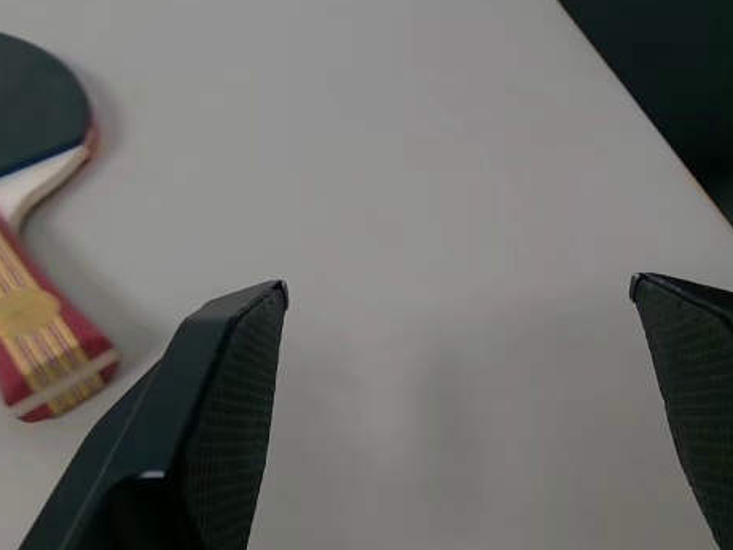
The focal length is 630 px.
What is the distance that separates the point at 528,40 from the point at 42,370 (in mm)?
312

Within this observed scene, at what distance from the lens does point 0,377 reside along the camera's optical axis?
189mm

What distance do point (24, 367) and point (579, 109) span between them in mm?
271

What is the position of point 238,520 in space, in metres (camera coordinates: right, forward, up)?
(-0.015, 0.077, -0.030)

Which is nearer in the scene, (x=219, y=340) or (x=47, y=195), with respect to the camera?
(x=219, y=340)

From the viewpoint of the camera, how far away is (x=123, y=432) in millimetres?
66

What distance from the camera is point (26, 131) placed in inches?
11.12

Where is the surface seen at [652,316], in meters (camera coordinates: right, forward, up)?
(0.046, 0.098, -0.007)

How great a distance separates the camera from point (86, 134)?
0.936 ft

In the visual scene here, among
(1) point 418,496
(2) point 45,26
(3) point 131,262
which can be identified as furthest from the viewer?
(2) point 45,26

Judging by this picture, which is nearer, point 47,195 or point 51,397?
point 51,397

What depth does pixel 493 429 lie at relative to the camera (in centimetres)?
17.9

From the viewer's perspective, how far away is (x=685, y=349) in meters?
0.09

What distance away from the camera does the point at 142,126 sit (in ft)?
0.97

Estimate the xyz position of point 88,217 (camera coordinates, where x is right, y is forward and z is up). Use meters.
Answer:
(-0.111, 0.256, 0.023)

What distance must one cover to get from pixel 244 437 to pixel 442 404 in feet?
0.37

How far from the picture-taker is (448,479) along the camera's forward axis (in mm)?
169

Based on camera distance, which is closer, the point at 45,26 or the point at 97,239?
the point at 97,239

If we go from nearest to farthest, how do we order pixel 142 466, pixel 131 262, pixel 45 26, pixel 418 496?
pixel 142 466 → pixel 418 496 → pixel 131 262 → pixel 45 26

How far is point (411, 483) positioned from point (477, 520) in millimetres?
19

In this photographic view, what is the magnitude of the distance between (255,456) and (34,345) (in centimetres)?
13.9

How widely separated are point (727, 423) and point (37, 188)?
26.6 cm

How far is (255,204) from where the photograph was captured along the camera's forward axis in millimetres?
262
